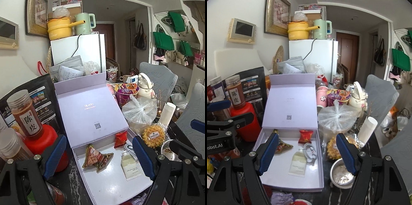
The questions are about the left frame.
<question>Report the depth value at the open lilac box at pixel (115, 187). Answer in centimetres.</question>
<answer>22.7cm</answer>
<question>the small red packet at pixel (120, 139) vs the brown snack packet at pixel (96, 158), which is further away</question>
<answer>The small red packet</answer>
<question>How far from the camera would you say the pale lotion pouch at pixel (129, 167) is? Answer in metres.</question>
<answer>0.270m</answer>
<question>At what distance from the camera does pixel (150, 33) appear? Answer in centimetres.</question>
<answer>144.7cm</answer>
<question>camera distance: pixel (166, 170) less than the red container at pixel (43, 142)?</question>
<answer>Yes</answer>
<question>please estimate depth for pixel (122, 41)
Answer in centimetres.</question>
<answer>295.8cm</answer>
